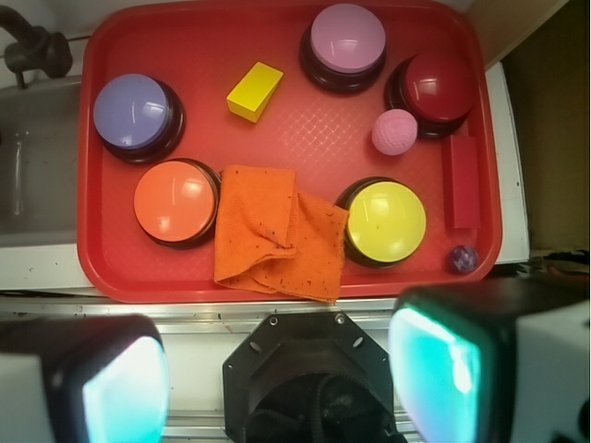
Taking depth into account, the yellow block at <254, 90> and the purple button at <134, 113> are 11.2 cm apart.
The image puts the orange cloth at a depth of 26.2 cm.
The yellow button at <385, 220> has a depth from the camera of 26.8 cm.
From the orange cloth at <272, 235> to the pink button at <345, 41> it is 19.0 cm.
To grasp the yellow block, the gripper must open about 3.3 cm.
